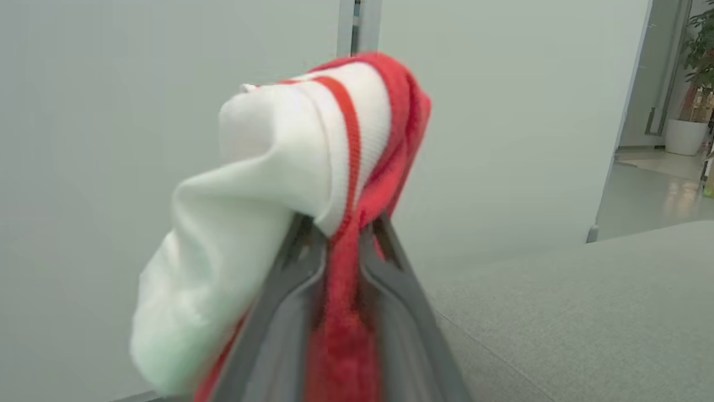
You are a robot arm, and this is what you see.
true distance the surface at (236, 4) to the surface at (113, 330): 56.2 cm
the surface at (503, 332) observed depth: 55.4 cm
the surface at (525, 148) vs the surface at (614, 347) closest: the surface at (614, 347)
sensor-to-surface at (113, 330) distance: 65.5 cm
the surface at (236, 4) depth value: 61.7 cm
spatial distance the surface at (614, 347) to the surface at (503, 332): 12.5 cm
